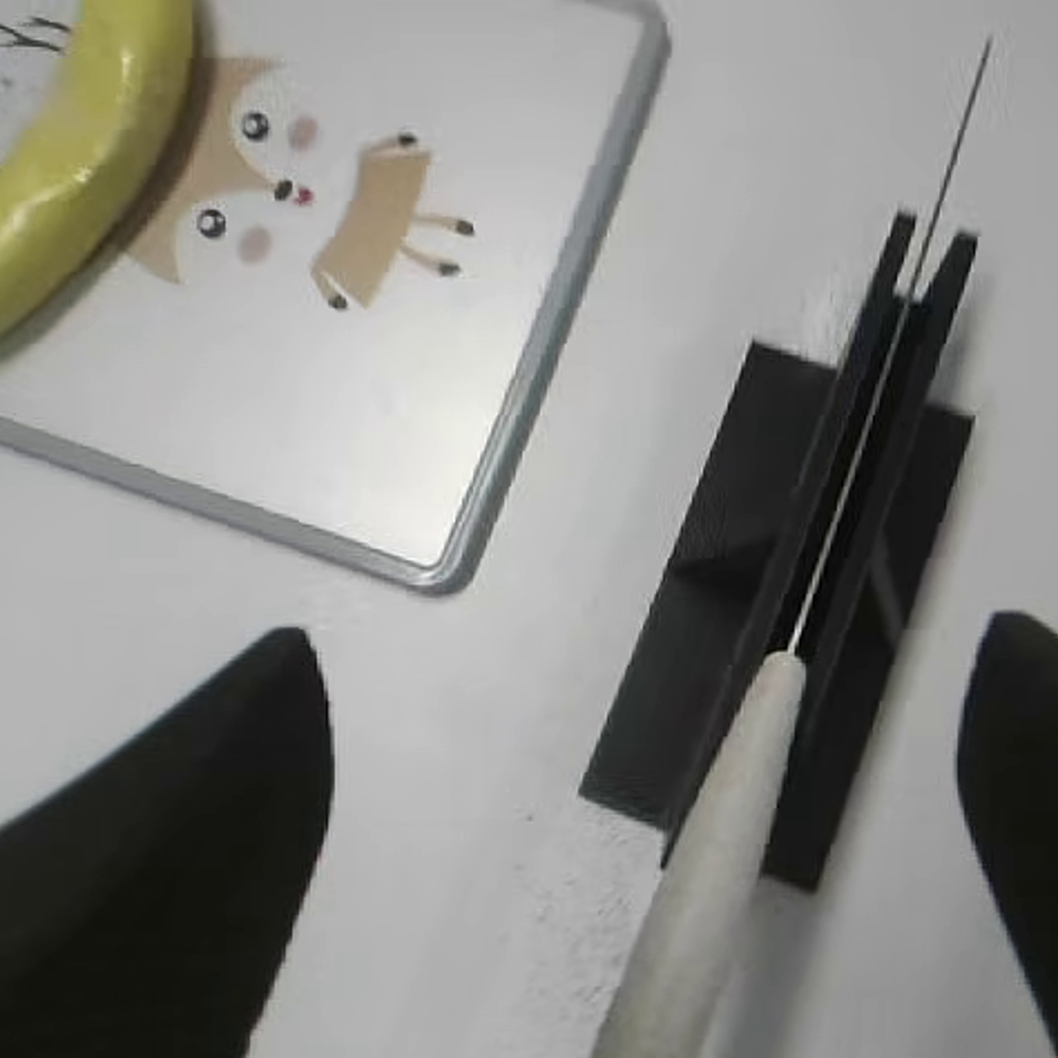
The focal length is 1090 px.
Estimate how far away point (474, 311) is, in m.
0.37
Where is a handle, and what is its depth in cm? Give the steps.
Location: (659, 1018)
Edge pixels: (675, 848), (754, 880)
Span in pixels = √((754 - 675)² + (880 - 848)²) = 85 px
Actual span ≈ 1.6 cm
Depth = focal length · actual span / span in pixels = 1090 · 1.6 / 85 = 20.5 cm
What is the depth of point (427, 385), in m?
0.36
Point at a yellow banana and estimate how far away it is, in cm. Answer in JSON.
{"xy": [83, 159], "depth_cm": 35.3}
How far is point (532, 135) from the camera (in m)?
0.38
